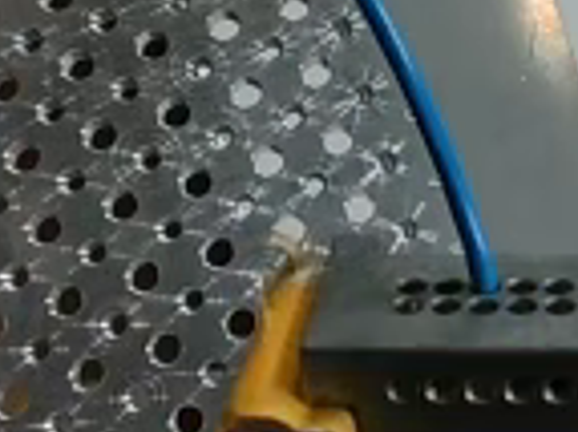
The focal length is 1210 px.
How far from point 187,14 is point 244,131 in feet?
0.119

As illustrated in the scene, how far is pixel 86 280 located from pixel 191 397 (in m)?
0.041

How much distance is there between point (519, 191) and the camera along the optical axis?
0.335 m

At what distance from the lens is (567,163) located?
0.336 meters

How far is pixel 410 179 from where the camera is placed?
0.336m

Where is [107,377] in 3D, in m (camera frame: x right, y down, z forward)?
(-0.046, 0.042, 0.332)

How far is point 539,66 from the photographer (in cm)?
33.9

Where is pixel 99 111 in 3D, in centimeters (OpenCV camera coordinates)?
(-5.0, -2.8, 33.9)

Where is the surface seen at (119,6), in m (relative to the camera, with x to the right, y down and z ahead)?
(-0.045, -0.057, 0.342)

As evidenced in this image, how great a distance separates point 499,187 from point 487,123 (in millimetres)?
19

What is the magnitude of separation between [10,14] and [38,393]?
3.97 inches

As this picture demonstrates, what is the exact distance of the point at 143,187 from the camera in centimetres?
33.7

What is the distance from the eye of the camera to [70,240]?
0.336m

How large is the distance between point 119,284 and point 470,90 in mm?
108

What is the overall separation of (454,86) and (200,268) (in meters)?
0.086

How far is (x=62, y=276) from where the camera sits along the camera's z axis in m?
0.335

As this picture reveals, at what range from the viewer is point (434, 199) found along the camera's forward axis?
1.100ft

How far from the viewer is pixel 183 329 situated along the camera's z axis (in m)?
0.333
